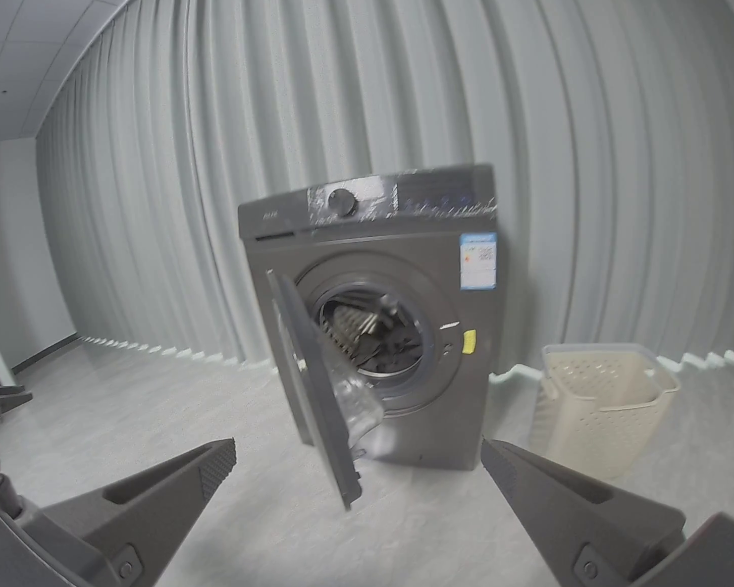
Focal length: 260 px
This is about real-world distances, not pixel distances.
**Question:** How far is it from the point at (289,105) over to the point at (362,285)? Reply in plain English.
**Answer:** Somewhere around 36.1 inches.

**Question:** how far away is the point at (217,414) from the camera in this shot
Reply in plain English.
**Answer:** 41.1 inches from the camera.

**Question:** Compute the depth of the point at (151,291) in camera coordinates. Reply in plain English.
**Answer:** It's 60.2 inches away.

